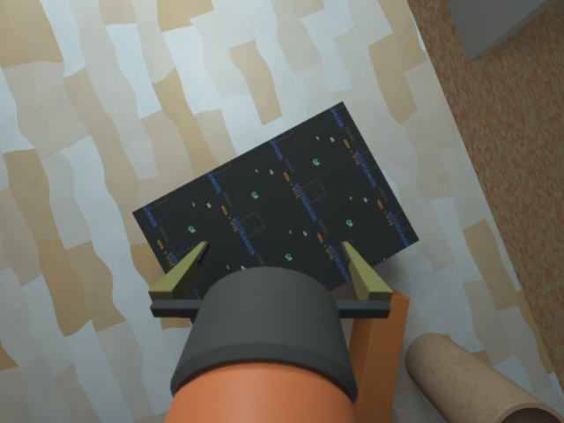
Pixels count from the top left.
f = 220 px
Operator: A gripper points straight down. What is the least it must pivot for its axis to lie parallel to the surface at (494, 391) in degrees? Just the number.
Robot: 0
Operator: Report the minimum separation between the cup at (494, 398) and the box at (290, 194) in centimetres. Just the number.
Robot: 12
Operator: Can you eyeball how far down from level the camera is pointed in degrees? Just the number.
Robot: 87
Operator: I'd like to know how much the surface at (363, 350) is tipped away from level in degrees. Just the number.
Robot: 89
